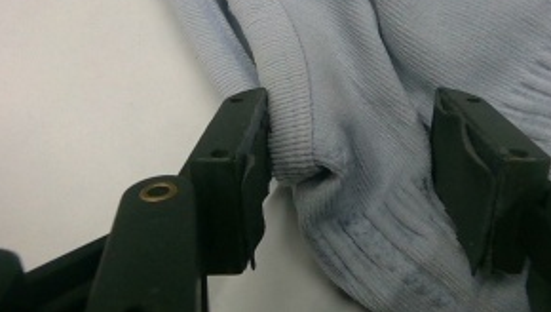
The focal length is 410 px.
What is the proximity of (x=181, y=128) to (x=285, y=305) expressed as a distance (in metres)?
0.061

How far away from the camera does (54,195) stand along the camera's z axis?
0.436 ft

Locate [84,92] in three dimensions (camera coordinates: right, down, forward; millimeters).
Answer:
(-63, -21, 145)

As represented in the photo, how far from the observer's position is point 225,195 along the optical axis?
0.077m

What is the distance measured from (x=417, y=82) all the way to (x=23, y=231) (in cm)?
12.3

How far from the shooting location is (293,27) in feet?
0.355

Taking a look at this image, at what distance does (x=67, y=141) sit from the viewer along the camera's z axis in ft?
0.456

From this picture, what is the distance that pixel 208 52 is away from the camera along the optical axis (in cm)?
12.0

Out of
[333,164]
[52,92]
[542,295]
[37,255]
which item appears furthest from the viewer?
[52,92]

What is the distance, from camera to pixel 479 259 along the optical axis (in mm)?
77

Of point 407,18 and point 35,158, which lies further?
point 35,158

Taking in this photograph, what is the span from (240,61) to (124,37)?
0.056 m

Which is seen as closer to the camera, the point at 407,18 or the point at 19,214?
the point at 407,18

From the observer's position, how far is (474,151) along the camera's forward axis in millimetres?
79

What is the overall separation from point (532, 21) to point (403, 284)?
87 millimetres

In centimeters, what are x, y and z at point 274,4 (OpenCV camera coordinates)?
(0.0, -4.2, 11.4)

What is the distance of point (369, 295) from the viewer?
0.283 feet

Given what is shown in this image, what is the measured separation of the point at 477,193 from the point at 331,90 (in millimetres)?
43

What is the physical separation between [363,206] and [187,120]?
63 millimetres

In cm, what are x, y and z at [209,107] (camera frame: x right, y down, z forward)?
(-1.9, -1.4, 12.2)

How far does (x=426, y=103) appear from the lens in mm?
110

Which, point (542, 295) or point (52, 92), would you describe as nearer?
point (542, 295)

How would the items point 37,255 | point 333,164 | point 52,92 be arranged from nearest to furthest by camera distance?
1. point 333,164
2. point 37,255
3. point 52,92
